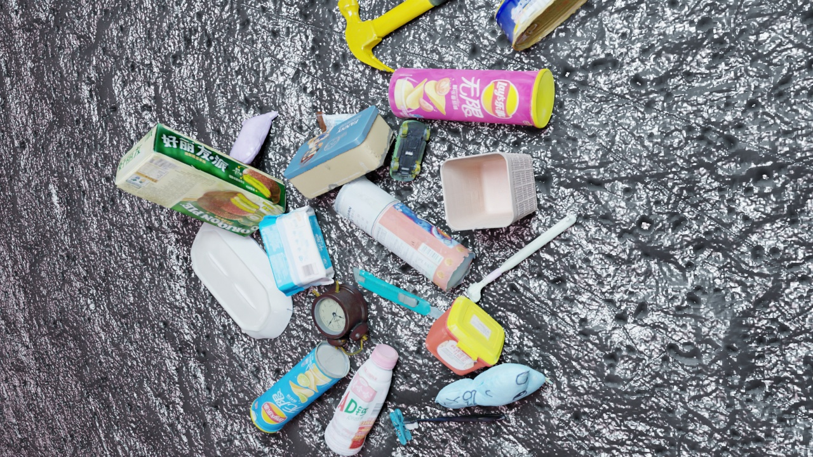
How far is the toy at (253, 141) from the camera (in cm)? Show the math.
Edge pixels: (272, 111), (245, 164)
Physical size across the view ~ 10.0 cm
Size in the image = sqrt((272 - 245)**2 + (164 - 111)**2) = 59 px
Focal length ~ 580 px
Depth = focal length * physical size / size in the image = 580 * 10.0 / 59 = 98.3 cm
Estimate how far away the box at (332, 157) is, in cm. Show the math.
Edge pixels: (289, 181), (390, 127)
Physical size across the view ~ 17.0 cm
Size in the image = sqrt((390 - 289)**2 + (181 - 127)**2) = 115 px
Depth = focal length * physical size / size in the image = 580 * 17.0 / 115 = 85.7 cm
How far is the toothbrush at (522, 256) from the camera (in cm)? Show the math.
Edge pixels: (468, 298), (571, 214)
Physical size across the view ~ 18.1 cm
Size in the image = sqrt((571 - 468)**2 + (298 - 214)**2) = 133 px
Depth = focal length * physical size / size in the image = 580 * 18.1 / 133 = 78.9 cm
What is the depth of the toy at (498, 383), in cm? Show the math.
Edge pixels: (443, 406), (536, 370)
Physical size across the view ~ 13.7 cm
Size in the image = sqrt((536 - 443)**2 + (406 - 370)**2) = 100 px
Depth = focal length * physical size / size in the image = 580 * 13.7 / 100 = 79.5 cm
